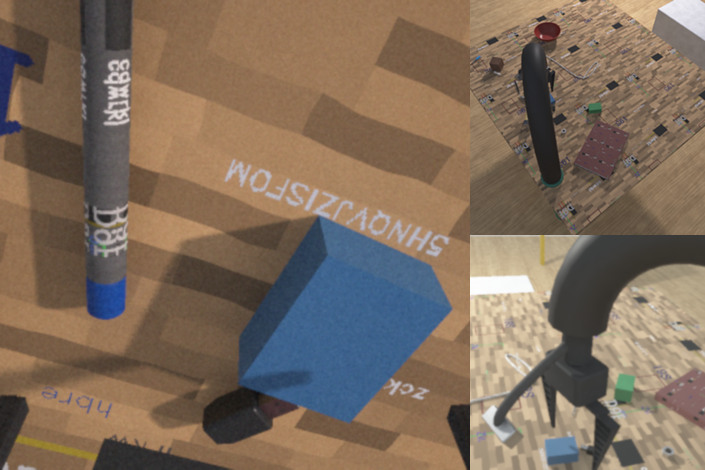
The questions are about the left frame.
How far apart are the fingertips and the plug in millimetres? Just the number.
47

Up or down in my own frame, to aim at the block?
up

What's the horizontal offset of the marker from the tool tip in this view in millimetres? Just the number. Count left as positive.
32

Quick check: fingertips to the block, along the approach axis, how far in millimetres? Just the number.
20

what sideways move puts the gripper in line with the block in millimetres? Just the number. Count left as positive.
-27

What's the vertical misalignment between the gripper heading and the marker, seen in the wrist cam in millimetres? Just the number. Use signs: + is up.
57

